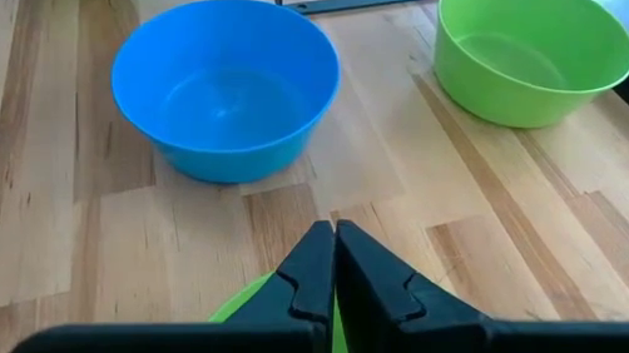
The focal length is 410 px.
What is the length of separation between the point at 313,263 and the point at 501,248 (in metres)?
0.18

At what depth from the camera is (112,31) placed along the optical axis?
293 mm

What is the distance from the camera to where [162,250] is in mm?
203

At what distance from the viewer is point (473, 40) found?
0.31 meters

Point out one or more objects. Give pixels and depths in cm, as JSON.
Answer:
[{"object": "blue bowl", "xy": [224, 84], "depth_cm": 26.5}]

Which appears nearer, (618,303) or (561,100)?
(618,303)

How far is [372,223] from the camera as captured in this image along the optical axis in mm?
223

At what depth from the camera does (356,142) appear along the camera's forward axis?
9.98 inches

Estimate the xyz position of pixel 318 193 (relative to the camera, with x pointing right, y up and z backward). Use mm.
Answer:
(2, -9, -230)

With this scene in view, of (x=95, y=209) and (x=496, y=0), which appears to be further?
(x=496, y=0)

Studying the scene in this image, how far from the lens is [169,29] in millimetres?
240

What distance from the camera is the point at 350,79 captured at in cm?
28.5

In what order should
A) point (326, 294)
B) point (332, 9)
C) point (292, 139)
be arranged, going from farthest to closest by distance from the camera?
point (332, 9) → point (292, 139) → point (326, 294)

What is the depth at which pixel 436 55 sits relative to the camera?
28.1 centimetres

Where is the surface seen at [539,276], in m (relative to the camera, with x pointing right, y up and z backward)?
(0.116, -0.051, -0.215)

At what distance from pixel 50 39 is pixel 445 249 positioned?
302 mm

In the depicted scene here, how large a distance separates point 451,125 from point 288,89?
4.28 inches

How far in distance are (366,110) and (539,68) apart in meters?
0.14
